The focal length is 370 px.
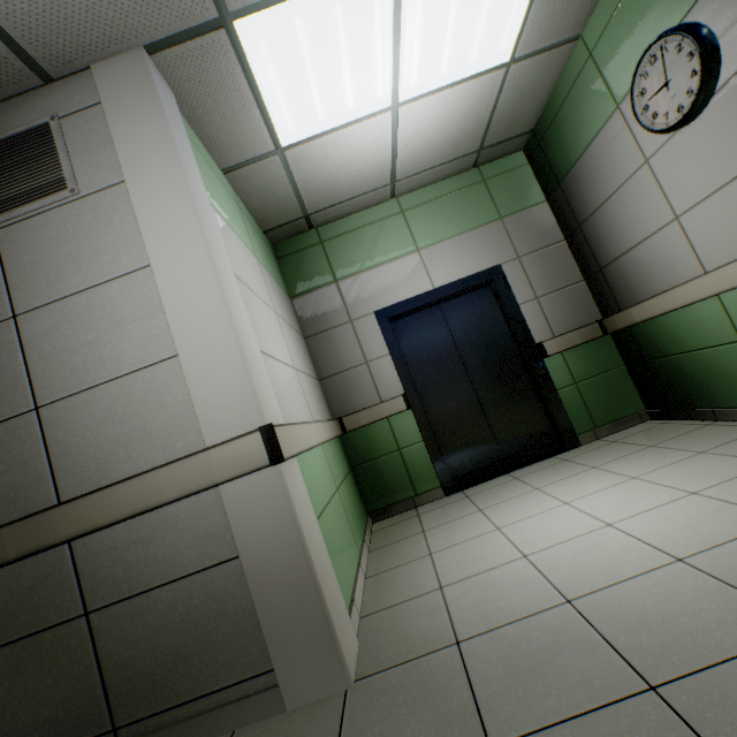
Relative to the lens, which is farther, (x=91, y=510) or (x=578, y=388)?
(x=578, y=388)

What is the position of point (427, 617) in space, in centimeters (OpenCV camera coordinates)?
(29, 123, 182)

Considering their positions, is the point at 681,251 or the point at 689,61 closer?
the point at 689,61

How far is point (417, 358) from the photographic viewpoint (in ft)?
13.6

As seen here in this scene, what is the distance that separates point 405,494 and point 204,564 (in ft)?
8.28

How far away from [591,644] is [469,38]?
3.59m

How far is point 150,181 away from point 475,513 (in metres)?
3.14

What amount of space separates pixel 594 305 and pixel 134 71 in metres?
4.32

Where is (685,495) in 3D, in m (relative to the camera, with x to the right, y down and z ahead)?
(1.77, 0.71, 2.06)

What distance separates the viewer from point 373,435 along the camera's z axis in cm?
396

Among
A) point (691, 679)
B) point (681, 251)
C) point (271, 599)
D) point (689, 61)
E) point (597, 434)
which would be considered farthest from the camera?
point (597, 434)

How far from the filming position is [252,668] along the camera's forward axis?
1588 mm

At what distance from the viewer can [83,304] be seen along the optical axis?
6.02 ft

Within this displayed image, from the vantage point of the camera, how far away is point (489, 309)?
13.7 ft

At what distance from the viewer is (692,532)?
1.71m

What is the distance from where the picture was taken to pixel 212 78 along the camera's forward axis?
7.43 feet

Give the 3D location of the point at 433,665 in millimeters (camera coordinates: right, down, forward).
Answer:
(262, 1196, 1486)

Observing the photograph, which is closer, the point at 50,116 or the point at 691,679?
the point at 691,679

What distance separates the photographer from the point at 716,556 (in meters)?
1.50

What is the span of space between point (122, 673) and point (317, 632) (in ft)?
2.90

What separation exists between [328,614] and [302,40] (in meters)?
3.13

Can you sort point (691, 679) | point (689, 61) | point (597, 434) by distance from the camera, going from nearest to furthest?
1. point (691, 679)
2. point (689, 61)
3. point (597, 434)

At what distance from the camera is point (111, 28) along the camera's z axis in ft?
6.08
